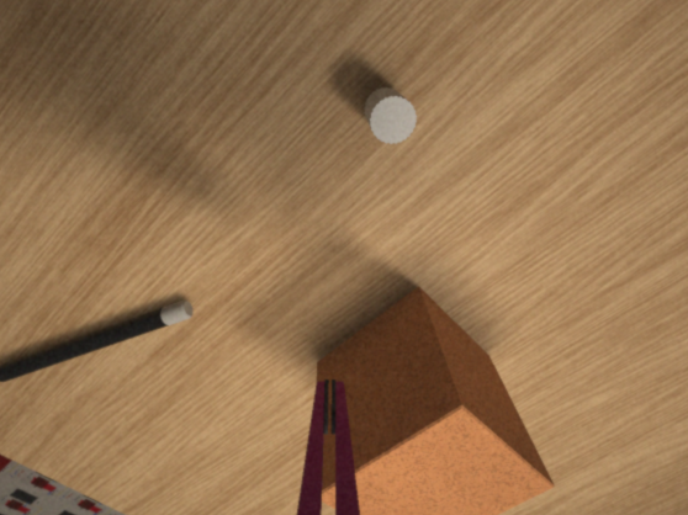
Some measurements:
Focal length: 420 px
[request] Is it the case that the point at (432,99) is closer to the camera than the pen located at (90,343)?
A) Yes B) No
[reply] A
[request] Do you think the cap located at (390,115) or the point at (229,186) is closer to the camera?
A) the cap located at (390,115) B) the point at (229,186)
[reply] A
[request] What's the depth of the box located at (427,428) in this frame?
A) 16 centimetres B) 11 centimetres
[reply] A
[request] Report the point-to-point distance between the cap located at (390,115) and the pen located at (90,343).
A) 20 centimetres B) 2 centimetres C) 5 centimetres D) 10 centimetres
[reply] A
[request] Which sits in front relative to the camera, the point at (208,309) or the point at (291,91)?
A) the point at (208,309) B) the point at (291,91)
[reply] B
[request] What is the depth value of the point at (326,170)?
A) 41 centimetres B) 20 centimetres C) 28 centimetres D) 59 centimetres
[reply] B
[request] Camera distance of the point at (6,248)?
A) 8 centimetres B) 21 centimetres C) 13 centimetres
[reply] B
